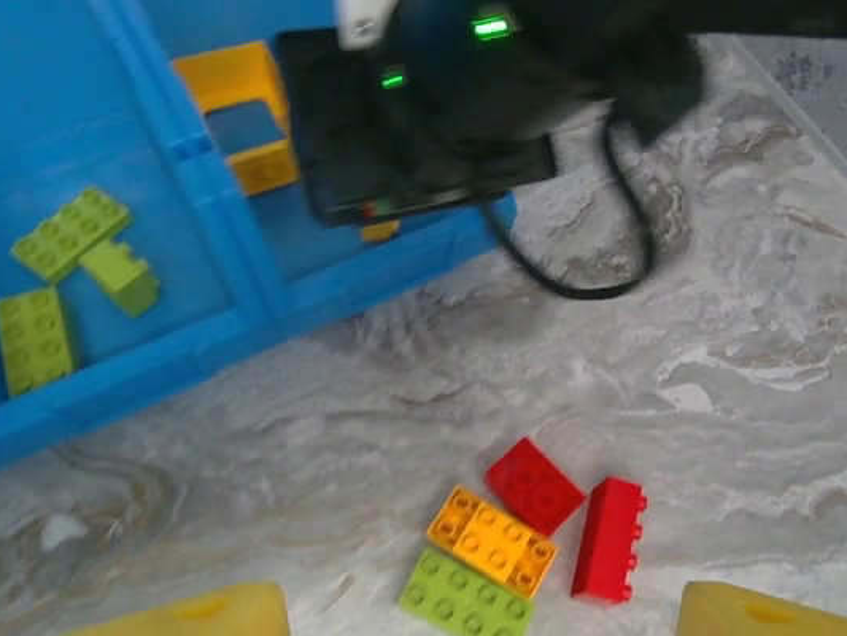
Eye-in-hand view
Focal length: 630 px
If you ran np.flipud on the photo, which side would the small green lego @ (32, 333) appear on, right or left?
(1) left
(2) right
1
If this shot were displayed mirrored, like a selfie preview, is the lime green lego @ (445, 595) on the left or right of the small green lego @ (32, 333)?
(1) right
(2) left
2
